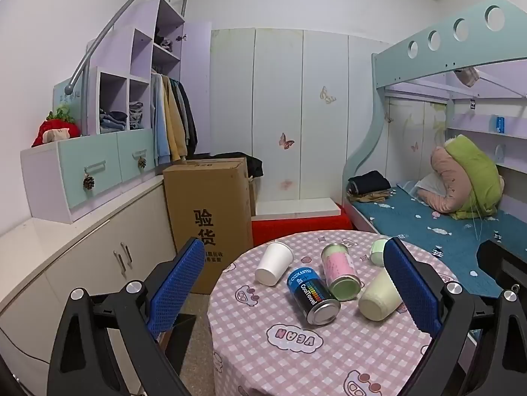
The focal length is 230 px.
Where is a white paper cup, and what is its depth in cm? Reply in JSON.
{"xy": [278, 257], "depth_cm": 48.8}
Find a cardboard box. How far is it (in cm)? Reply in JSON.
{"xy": [207, 194], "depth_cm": 114.2}
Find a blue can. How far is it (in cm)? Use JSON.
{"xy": [317, 303], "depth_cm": 33.5}
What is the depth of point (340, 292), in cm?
40.2
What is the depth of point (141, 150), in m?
1.04
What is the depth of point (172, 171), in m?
1.09
